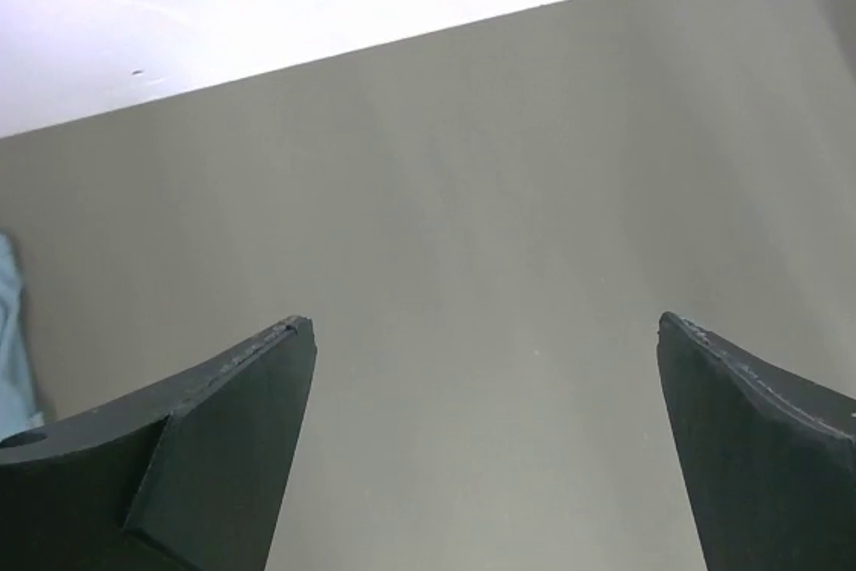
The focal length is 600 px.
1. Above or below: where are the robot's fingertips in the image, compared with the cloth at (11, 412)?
above
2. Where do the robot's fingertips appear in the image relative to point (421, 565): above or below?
above
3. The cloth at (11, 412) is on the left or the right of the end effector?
left
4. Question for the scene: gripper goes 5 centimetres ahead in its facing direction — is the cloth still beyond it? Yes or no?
yes
